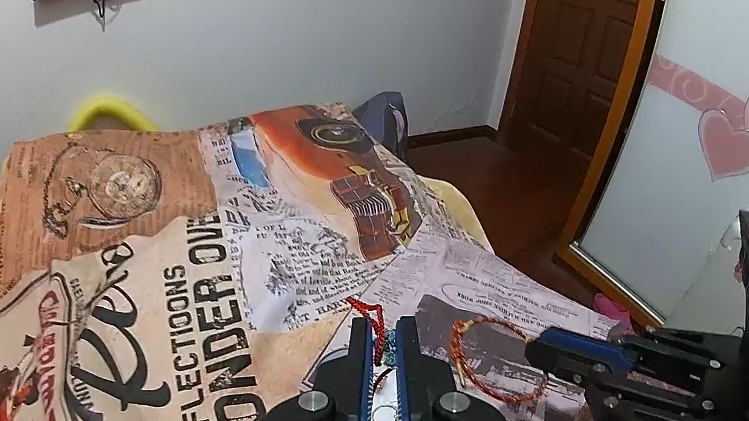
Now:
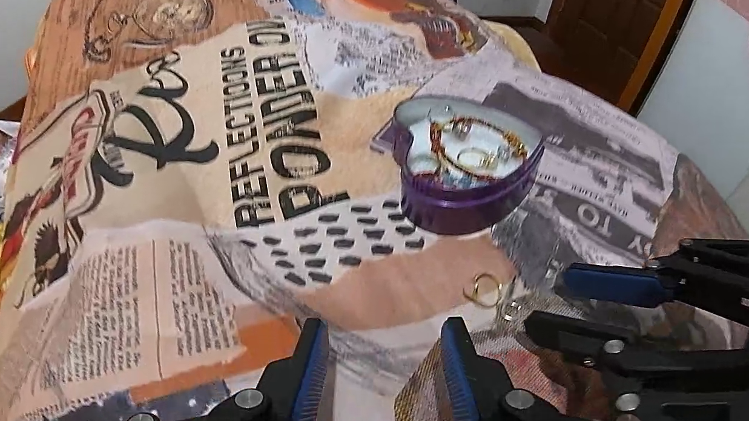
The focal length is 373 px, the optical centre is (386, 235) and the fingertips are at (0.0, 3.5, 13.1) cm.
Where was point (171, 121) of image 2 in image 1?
[126, 356]
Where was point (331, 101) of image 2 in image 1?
[264, 340]
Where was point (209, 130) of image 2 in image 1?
[160, 369]
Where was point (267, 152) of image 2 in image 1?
[211, 403]
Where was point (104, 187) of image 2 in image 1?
out of view
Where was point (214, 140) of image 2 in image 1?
[165, 381]
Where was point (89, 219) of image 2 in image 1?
out of view
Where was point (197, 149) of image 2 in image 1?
[152, 389]
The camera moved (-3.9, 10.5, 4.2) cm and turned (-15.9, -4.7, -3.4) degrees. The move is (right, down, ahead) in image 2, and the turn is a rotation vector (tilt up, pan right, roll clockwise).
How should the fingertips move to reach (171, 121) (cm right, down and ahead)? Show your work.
Same point in image 1: (126, 356)
Lens distortion: too large to triangulate
Estimated depth: about 24.5 cm
Right of the camera: about -16.7 cm
Down from the camera: about -8.9 cm
From the fingertips = (right, down, depth) - fingertips = (-16.7, -8.9, 24.5) - (0.0, 3.5, 13.1) = (-16.7, -12.4, 11.4) cm
Is that point where the fingertips would close? no
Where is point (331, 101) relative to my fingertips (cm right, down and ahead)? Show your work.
Same point in image 1: (264, 340)
Lens distortion: too large to triangulate
Estimated depth: about 27.9 cm
Right of the camera: about -4.3 cm
Down from the camera: about -10.6 cm
From the fingertips = (right, down, depth) - fingertips = (-4.3, -10.6, 27.9) - (0.0, 3.5, 13.1) = (-4.3, -14.1, 14.8) cm
Is that point where the fingertips would close? no
